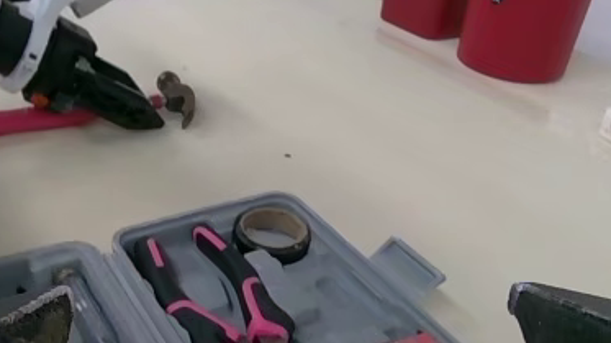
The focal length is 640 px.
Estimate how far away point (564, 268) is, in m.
0.37
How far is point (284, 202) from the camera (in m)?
0.38
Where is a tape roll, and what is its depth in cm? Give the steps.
Pixel: (272, 230)
Edges: (237, 221), (308, 244)
Apparent span = √((308 − 237)² + (244 − 221)²) = 75 px
Actual span ≈ 4.3 cm
Depth = focal length × actual span / apparent span = 640 × 4.3 / 75 = 36.7 cm
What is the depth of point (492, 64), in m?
0.61
